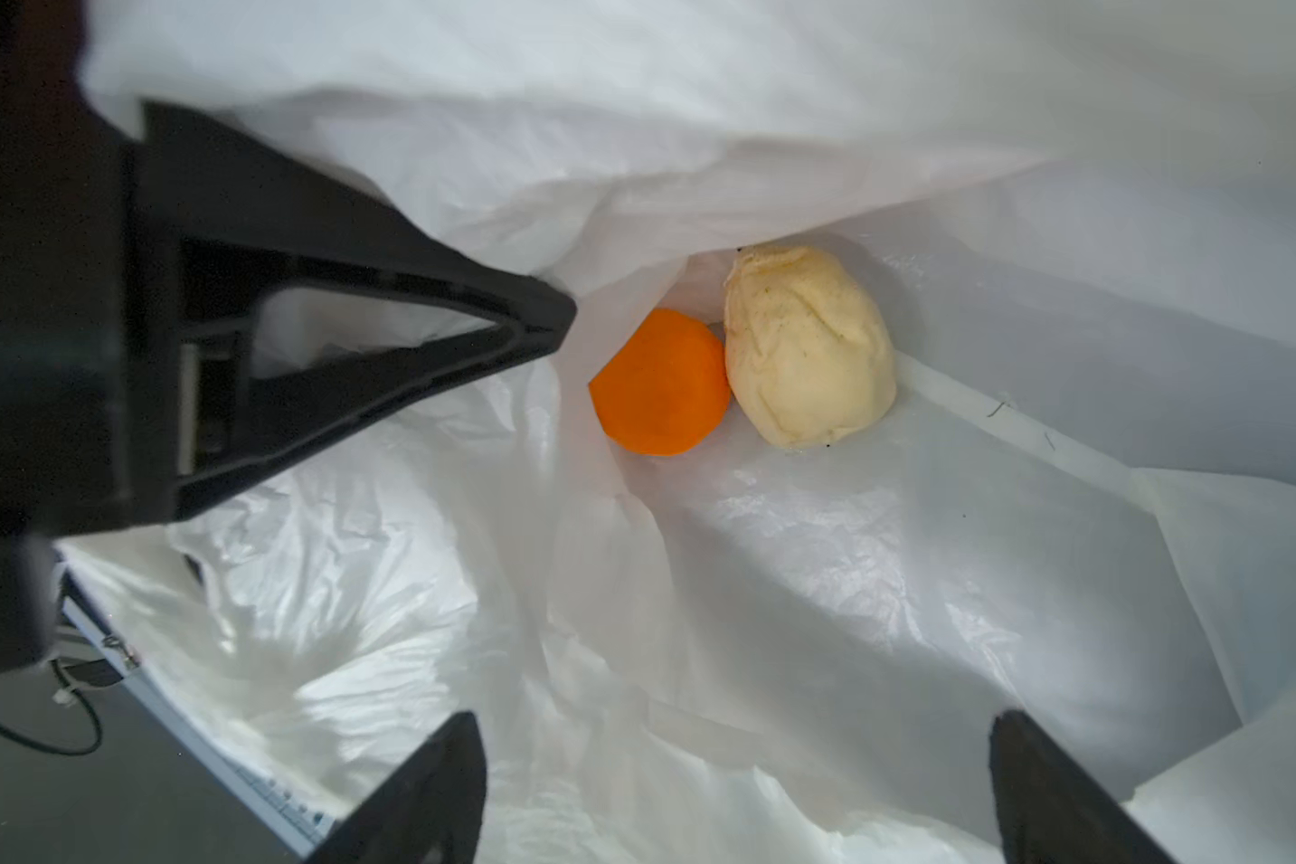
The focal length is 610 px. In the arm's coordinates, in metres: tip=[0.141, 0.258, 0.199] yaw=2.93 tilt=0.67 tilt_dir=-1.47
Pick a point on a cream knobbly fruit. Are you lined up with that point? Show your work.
Cream knobbly fruit: pixel (807, 345)
Going straight down, the gripper lands at: (829, 588)
Error right in the image ≈ -0.002 m
Error up in the image ≈ 0.089 m
Image right, in the arm's axes = (cos(yaw), sin(yaw)) = (cos(2.93), sin(2.93)) = (-0.978, 0.210)
Image up, in the arm's axes = (-sin(yaw), cos(yaw)) = (-0.210, -0.978)
Move = error right * image right + error up * image up = -0.002 * (-0.978, 0.210) + 0.089 * (-0.210, -0.978) = (-0.017, -0.087) m
New position = tip + move = (0.141, 0.258) + (-0.017, -0.087) = (0.124, 0.171) m
Length of the move = sqrt((-0.017)^2 + (-0.087)^2) = 0.089 m
Lined up (within 0.02 m)? 0.089 >= 0.02, so no
